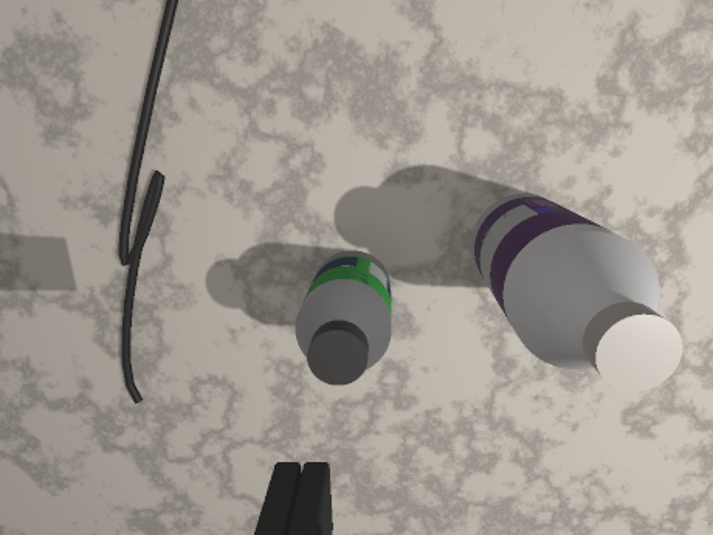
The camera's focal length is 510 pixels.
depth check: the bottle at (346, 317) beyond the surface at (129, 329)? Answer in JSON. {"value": false}
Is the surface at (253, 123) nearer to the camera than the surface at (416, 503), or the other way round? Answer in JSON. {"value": "surface at (253, 123)"}
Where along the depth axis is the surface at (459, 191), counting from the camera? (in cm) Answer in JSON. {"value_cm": 33.7}
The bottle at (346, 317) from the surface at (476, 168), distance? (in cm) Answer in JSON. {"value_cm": 14.0}
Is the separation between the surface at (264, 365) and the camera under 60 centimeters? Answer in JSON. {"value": true}
